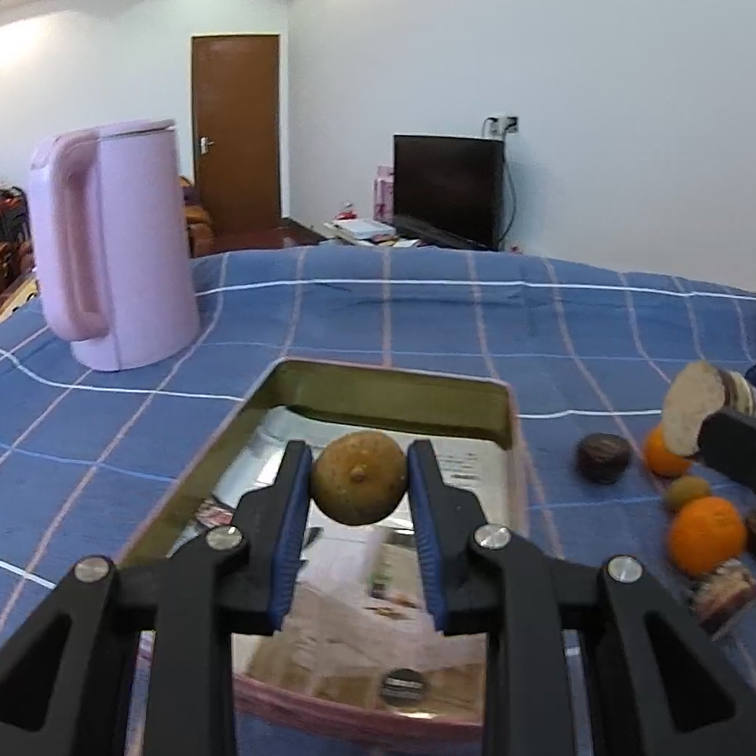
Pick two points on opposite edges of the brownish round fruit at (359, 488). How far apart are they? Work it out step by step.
Physical size: about 2.5 cm
Opposite edges: (359, 431), (359, 526)
Apparent size = 526 - 431 = 95 px
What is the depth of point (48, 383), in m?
0.320
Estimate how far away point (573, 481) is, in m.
0.237
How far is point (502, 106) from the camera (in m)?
1.569
